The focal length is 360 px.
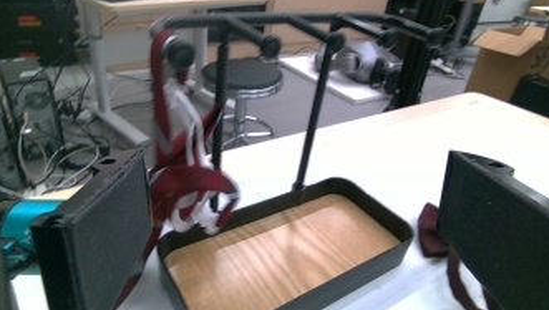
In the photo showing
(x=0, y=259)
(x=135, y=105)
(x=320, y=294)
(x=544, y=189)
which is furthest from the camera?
(x=135, y=105)

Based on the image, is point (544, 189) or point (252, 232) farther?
point (544, 189)

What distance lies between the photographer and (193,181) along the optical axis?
20.0cm

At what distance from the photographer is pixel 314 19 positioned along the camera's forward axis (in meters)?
0.25

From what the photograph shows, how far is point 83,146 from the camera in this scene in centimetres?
153.0

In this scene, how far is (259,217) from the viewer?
0.33 metres

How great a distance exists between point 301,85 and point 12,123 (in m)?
1.72

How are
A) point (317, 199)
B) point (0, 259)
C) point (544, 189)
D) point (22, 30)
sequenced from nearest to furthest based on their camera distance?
point (0, 259) → point (317, 199) → point (544, 189) → point (22, 30)

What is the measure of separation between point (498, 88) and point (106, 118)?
215.4 cm

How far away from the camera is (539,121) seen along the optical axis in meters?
0.69

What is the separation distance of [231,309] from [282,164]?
0.21 meters

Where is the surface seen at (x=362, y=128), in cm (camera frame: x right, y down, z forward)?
(14.2, -4.3, 59.2)

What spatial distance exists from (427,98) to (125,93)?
2014 mm

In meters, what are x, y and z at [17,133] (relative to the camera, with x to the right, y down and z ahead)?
(-0.948, -0.079, 1.277)

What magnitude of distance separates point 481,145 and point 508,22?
4.67 meters

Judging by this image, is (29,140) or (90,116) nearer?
(29,140)

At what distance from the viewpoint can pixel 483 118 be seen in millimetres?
620

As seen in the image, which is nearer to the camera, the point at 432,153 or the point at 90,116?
the point at 432,153

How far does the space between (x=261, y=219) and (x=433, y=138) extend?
1.083 ft

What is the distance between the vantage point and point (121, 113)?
1902 mm

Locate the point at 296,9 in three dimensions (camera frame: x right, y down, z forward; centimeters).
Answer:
(17.5, -120.8, 297.1)

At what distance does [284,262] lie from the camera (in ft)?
0.96

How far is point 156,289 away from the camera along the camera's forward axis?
10.58 inches
